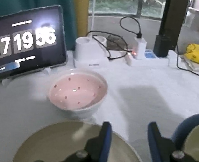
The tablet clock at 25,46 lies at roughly 370 millimeters from the camera.
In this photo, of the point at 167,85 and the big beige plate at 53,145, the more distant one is the point at 167,85.
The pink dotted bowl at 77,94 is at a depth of 331 millimeters.
